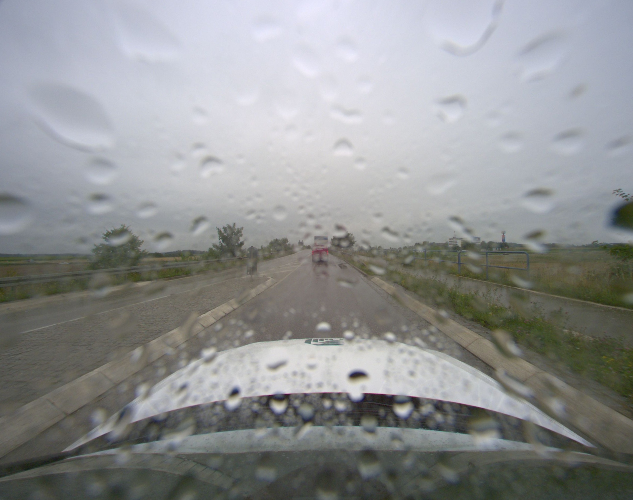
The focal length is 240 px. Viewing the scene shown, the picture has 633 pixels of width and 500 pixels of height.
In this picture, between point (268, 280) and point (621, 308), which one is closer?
point (621, 308)

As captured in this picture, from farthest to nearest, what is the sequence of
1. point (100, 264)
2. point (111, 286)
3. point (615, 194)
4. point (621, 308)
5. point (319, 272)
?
point (319, 272) > point (100, 264) > point (111, 286) > point (615, 194) > point (621, 308)

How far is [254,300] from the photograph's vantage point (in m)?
7.48

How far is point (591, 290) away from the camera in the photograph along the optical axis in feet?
19.4

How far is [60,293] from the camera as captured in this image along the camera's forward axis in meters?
9.00

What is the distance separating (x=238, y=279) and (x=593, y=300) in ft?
39.5

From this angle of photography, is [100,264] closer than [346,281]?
No

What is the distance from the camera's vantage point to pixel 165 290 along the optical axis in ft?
32.2

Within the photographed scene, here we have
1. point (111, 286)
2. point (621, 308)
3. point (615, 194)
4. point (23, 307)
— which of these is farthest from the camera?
point (111, 286)

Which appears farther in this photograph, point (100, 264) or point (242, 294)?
point (100, 264)

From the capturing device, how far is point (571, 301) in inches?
232

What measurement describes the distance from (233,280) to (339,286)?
4948 mm

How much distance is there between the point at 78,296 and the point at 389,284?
12.0 meters

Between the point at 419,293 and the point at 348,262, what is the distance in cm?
1727

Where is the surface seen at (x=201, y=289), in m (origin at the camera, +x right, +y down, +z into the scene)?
(-4.29, 1.46, 8.49)

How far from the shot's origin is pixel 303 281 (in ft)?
38.5

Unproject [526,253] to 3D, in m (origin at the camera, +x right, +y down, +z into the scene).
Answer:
(6.80, 0.14, 7.84)

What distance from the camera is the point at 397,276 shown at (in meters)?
9.59

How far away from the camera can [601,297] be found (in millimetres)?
5594

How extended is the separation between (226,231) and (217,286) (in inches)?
1003

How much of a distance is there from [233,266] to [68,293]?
12.8 metres

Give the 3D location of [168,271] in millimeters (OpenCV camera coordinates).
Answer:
(-9809, 1440, 15212)

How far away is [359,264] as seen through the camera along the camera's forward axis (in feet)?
63.2
